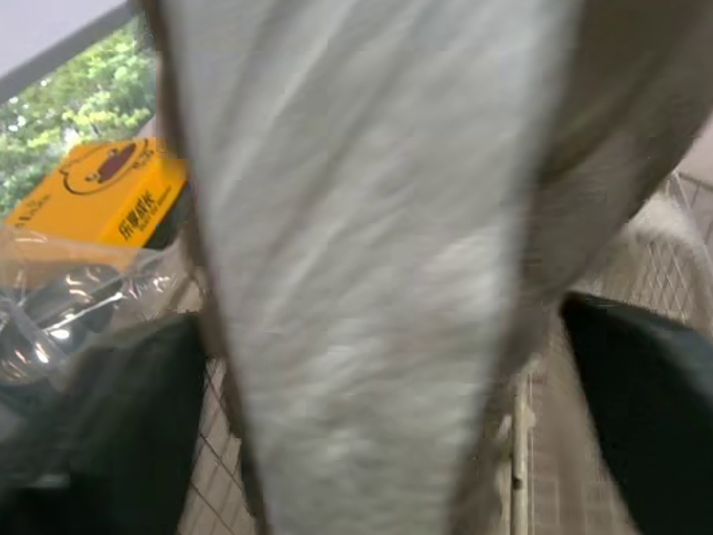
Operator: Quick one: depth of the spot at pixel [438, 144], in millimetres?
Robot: Around 63 mm
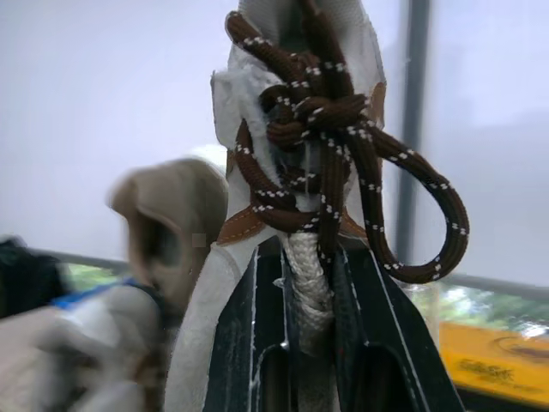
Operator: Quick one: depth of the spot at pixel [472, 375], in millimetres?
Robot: Around 413 mm
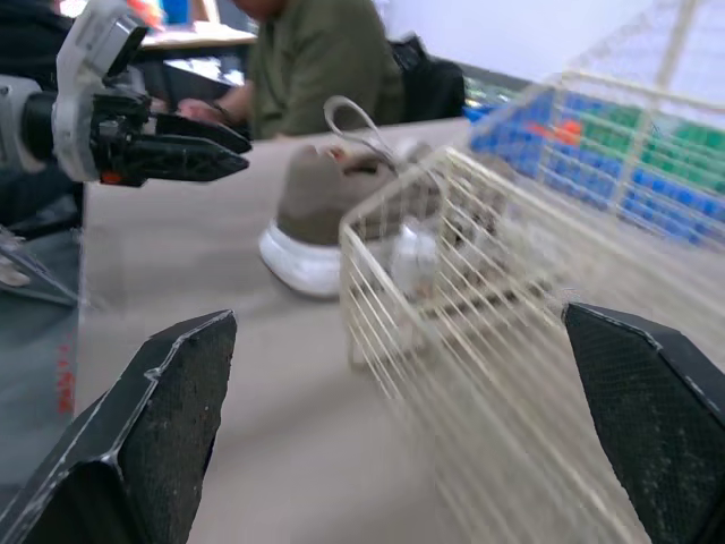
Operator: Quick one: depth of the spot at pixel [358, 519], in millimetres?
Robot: Around 208 mm
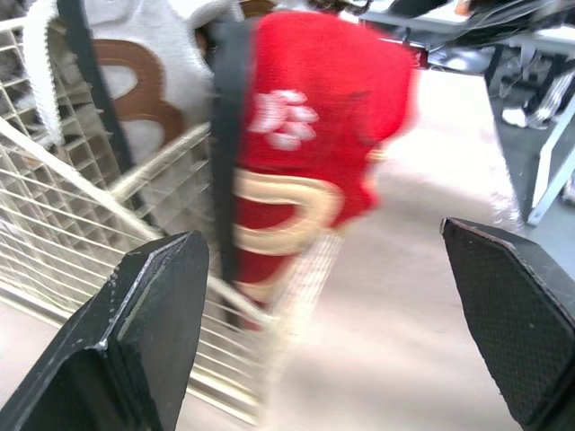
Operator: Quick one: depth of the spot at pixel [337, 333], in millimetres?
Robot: Around 222 mm
